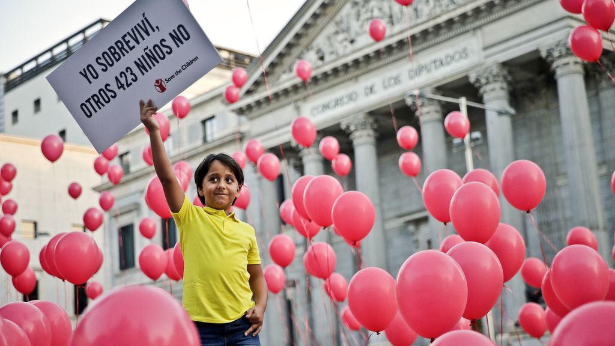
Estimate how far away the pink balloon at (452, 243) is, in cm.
1039.1
